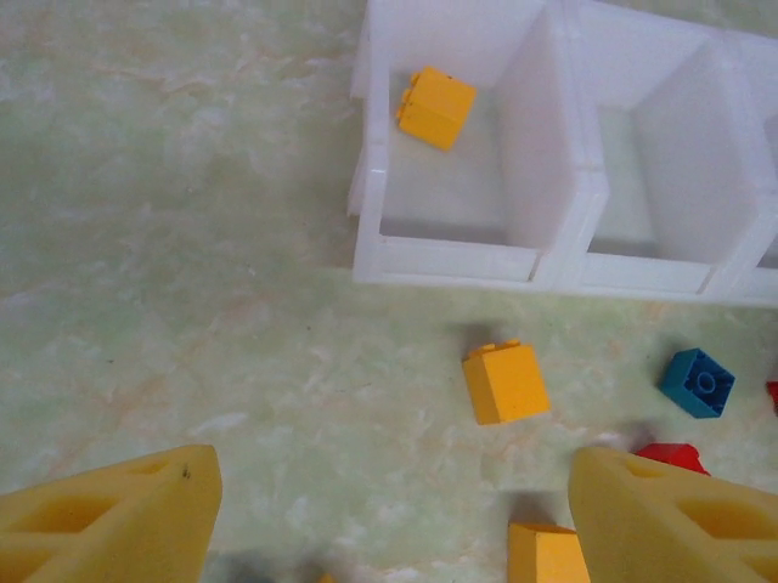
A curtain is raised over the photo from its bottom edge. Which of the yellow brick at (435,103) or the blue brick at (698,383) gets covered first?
The blue brick
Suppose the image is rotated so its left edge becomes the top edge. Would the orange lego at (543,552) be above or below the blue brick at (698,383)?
Above
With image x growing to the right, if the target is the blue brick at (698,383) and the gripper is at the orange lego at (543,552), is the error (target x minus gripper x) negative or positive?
Positive
